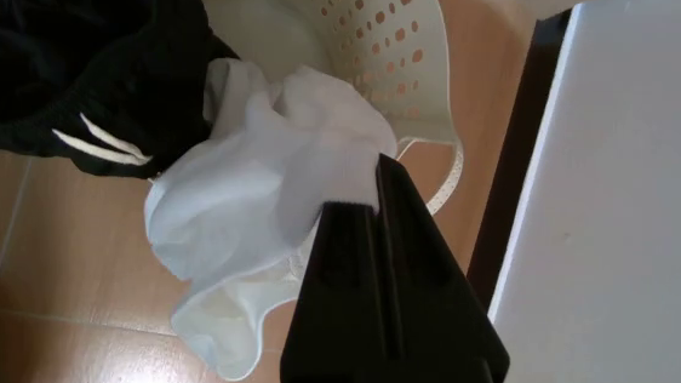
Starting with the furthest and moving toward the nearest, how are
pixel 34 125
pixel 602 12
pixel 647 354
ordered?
pixel 602 12 → pixel 647 354 → pixel 34 125

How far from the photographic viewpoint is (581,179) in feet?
2.297

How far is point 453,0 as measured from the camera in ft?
2.691

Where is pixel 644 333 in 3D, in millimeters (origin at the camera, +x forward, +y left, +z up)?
(553, -432, -202)

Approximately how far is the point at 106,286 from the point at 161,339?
5.04 inches

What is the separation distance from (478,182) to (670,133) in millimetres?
340

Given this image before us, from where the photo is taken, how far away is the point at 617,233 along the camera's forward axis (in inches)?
24.35

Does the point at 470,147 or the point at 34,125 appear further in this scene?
the point at 470,147

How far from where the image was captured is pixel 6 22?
11.65 inches

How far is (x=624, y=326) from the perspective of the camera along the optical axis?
579mm

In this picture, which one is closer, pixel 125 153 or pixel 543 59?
pixel 125 153

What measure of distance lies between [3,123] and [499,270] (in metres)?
0.822

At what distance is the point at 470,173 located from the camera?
2.736ft

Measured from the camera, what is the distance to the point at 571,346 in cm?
64.9

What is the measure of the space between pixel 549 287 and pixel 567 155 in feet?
0.817

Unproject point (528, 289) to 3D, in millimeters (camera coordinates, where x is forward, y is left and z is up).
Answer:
(752, -362, -187)

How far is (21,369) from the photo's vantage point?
0.598m

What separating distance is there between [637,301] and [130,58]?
70.8 cm

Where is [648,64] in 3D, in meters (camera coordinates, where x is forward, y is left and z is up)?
(0.627, -0.505, 0.207)

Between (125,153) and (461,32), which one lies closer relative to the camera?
(125,153)

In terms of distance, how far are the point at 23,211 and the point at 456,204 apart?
77.1cm

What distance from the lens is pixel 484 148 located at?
0.844m

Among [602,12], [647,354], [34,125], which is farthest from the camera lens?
[602,12]
